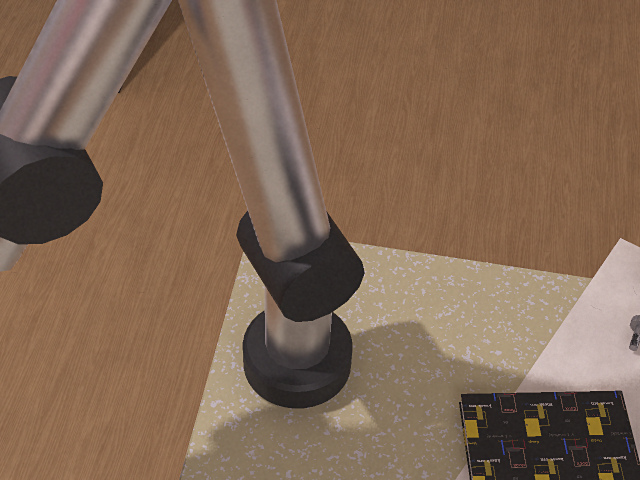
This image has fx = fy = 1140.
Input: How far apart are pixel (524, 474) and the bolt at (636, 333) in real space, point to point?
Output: 0.19 metres
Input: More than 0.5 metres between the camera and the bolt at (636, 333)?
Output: yes
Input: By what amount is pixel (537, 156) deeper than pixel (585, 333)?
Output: 1.07 metres
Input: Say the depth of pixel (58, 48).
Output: 0.66 metres
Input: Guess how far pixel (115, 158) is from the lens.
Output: 2.10 metres
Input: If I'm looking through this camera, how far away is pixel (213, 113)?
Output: 2.18 metres
